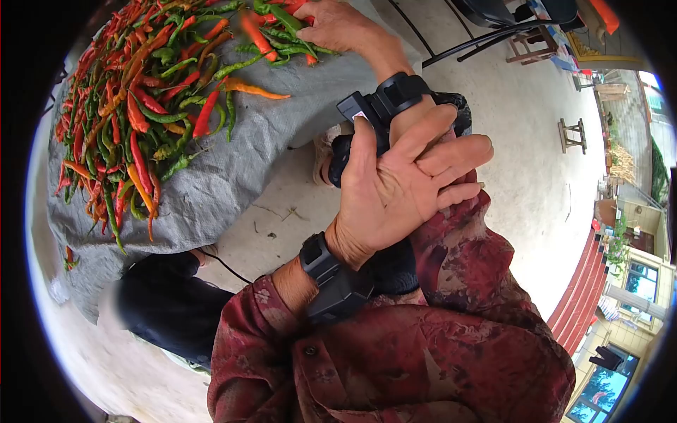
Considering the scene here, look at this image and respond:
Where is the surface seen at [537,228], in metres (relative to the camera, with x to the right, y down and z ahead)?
(1.459, 0.095, 1.286)

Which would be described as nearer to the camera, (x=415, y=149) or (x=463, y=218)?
(x=415, y=149)

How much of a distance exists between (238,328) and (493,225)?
1.217 meters

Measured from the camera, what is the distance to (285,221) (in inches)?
26.37

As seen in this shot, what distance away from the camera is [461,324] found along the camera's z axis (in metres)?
0.149

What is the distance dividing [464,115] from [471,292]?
0.741 metres

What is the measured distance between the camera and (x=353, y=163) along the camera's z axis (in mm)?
169

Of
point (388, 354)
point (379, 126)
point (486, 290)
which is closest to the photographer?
point (486, 290)

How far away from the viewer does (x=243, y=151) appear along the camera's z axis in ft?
0.763

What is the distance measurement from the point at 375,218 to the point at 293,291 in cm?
11.1

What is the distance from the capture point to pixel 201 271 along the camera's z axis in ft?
1.851

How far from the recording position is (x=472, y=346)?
0.135 metres

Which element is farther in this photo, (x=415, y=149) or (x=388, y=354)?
(x=388, y=354)

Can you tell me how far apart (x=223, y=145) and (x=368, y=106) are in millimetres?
184

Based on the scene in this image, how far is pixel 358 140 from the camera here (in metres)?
0.163

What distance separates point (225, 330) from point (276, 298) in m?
0.085

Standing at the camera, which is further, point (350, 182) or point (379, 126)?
point (379, 126)

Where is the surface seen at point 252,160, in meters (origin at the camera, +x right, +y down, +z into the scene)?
(-0.125, -0.068, 0.236)

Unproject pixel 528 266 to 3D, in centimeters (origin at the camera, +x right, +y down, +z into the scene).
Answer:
(140.8, 40.6, 132.4)

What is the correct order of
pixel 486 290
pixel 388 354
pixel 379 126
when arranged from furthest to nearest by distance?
pixel 379 126 → pixel 388 354 → pixel 486 290

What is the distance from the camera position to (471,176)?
7.89 inches

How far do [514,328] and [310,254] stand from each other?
19.4 cm

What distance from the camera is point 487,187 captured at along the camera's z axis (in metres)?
0.954
